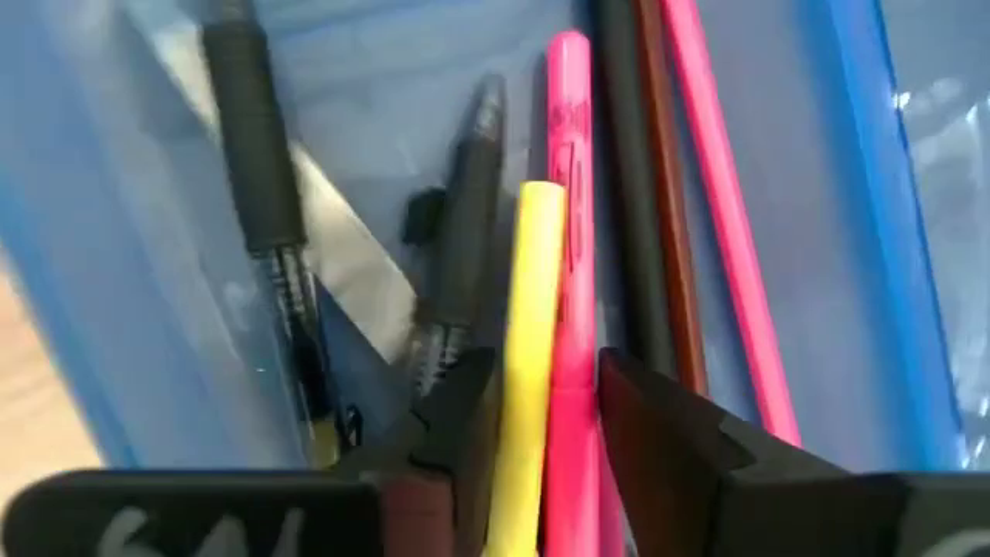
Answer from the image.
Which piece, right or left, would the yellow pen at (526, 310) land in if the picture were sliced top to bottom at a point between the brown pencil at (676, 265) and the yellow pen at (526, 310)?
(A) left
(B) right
A
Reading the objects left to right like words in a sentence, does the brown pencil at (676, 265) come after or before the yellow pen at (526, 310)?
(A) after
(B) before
A
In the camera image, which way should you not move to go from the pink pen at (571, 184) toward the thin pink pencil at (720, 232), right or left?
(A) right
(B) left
B
